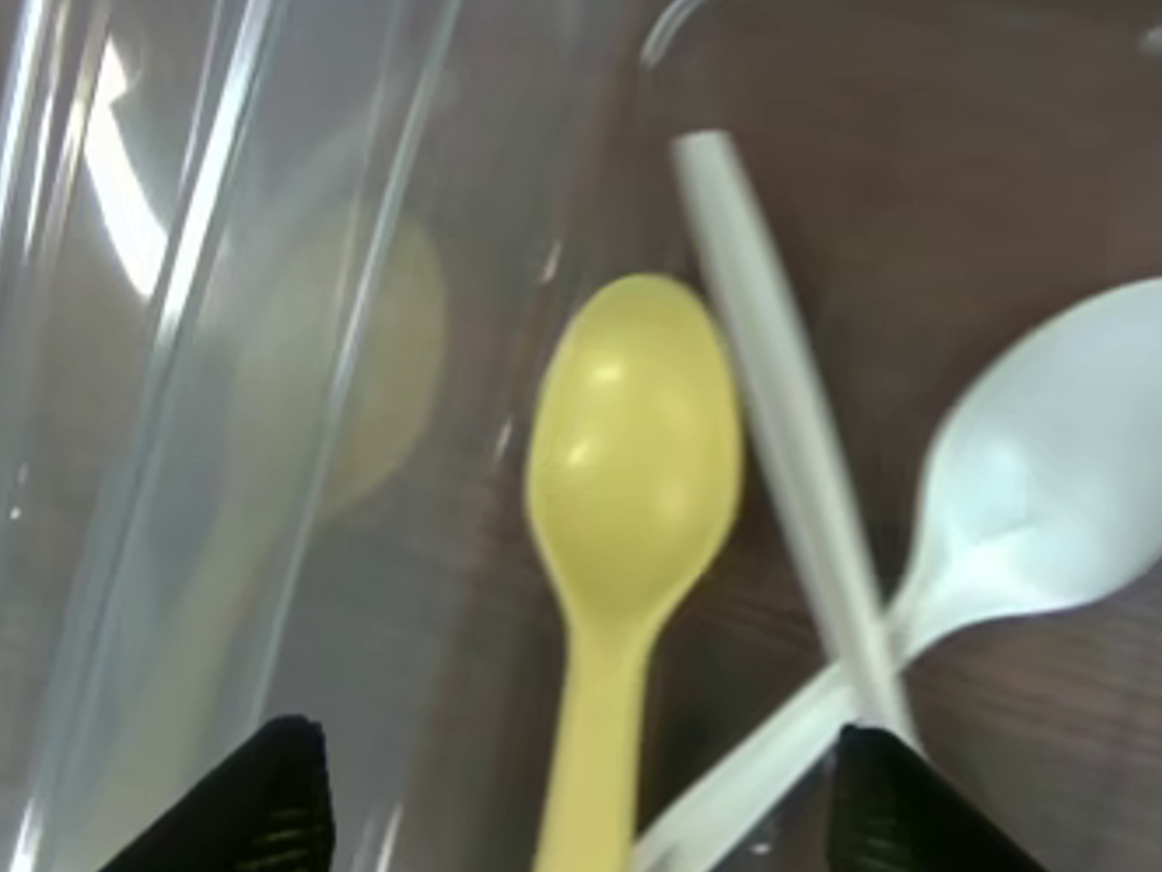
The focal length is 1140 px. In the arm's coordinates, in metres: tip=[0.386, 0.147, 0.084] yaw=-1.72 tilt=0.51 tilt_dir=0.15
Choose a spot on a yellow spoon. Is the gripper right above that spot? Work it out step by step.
Yellow spoon: pixel (638, 436)
Going straight down, the gripper lands at: (663, 618)
Error right in the image ≈ -0.004 m
Error up in the image ≈ 0.028 m
Image right, in the arm's axes = (cos(yaw), sin(yaw)) = (cos(-1.72), sin(-1.72)) = (-0.149, -0.989)
Image up, in the arm's axes = (-sin(yaw), cos(yaw)) = (0.989, -0.149)
Move = error right · image right + error up · image up = -0.004 · (-0.149, -0.989) + 0.028 · (0.989, -0.149) = (0.028, 0.000) m
Goal = tip + move = (0.386, 0.147) + (0.028, 0.000) = (0.414, 0.147) m
Length of the move = √(0.028² + 0.000²) = 0.028 m
Lined up (within 0.02 m)? 0.028 ≥ 0.02, so no
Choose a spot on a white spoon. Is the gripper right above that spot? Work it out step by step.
White spoon: pixel (1090, 436)
Going straight down, the gripper lands at: (663, 618)
Error right in the image ≈ 0.062 m
Error up in the image ≈ 0.029 m
Image right, in the arm's axes = (cos(yaw), sin(yaw)) = (cos(-1.72), sin(-1.72)) = (-0.149, -0.989)
Image up, in the arm's axes = (-sin(yaw), cos(yaw)) = (0.989, -0.149)
Move = error right · image right + error up · image up = 0.062 · (-0.149, -0.989) + 0.029 · (0.989, -0.149) = (0.019, -0.066) m
Goal = tip + move = (0.386, 0.147) + (0.019, -0.066) = (0.405, 0.081) m
Length of the move = √(0.019² + (-0.066)²) = 0.069 m
Lined up (within 0.02 m)? 0.069 ≥ 0.02, so no
